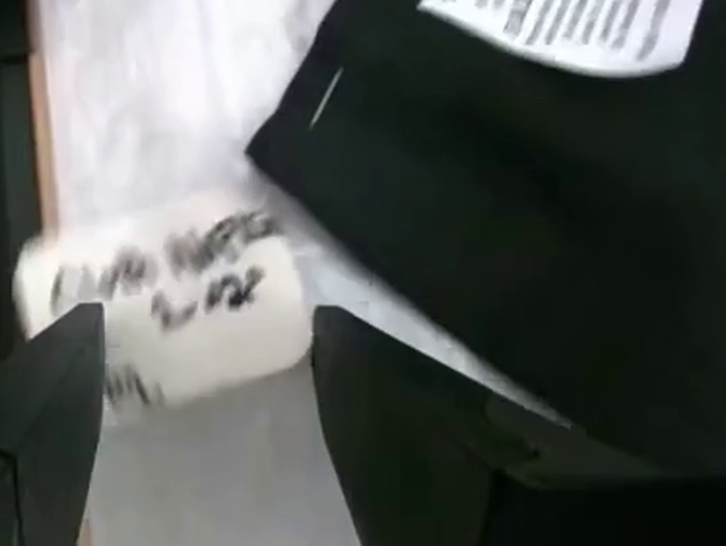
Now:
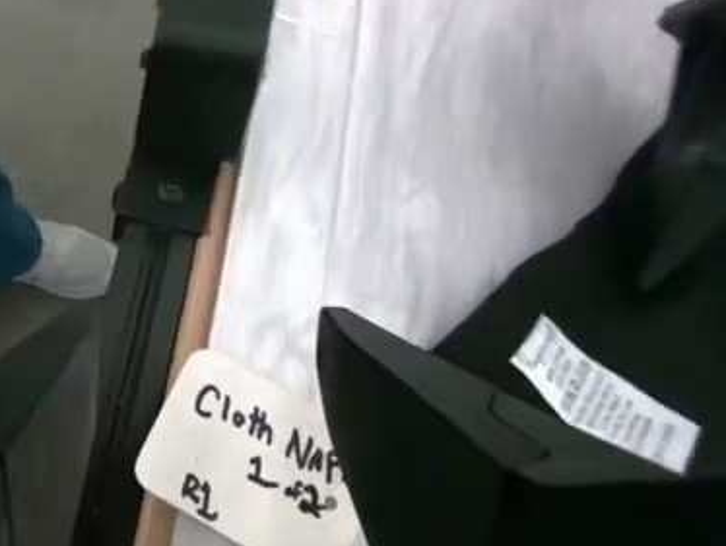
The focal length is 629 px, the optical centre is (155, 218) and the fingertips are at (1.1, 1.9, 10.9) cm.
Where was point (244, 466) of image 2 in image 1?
[149, 320]
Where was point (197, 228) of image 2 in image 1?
[20, 51]
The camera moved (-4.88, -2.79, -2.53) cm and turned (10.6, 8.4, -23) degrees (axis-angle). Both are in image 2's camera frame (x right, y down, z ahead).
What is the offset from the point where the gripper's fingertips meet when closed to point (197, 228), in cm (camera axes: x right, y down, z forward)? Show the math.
In image 1: (20, 51)
Lens distortion: small
With the camera's turn undone = (20, 51) rotated by (-10.6, -8.4, 23) degrees = (-16, 108)
Disparity in x = -16 - 197 = -213 px
Pixels from centre = -16 - 155 = -171 px
Depth = (focal length * move right - pixels from centre * move ahead) / disparity = (629 * (-4.88) - (-171) * (-2.53)) / (-213) = (-3069.52 - 432.63) / (-213) = -3502.15 / (-213) = 16.4 cm
Right of the camera = (x - centre x) * depth / focal length = (197 - 155) * 16.4 / 629 = 1.1 cm
Down from the camera = (y - centre y) * depth / focal length = (228 - 218) * 16.4 / 629 = 0.3 cm
From the fingertips = (right, down, depth) - fingertips = (1.1, 0.3, 16.4) - (1.1, 1.9, 10.9) = (0.0, -1.6, 5.5) cm
Is that point where the fingertips would close? no
